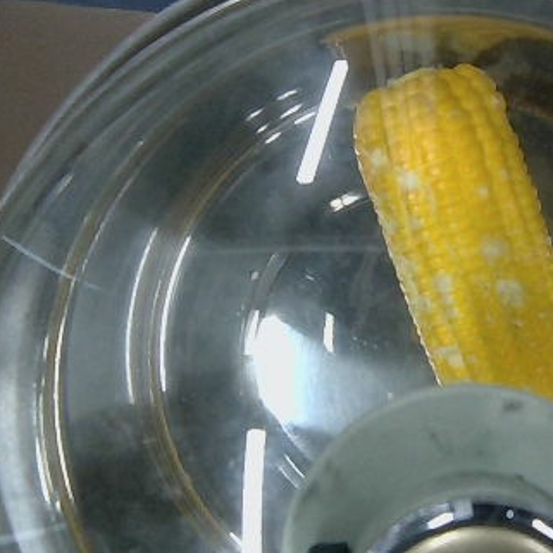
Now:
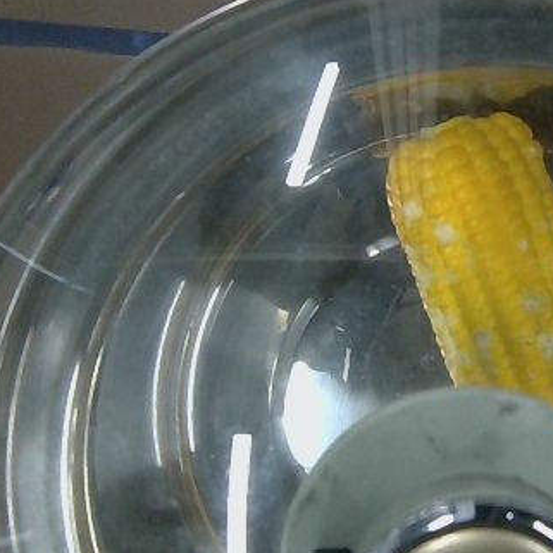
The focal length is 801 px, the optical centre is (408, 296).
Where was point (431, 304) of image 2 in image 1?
[396, 251]
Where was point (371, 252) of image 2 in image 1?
[339, 203]
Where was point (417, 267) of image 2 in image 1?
[382, 215]
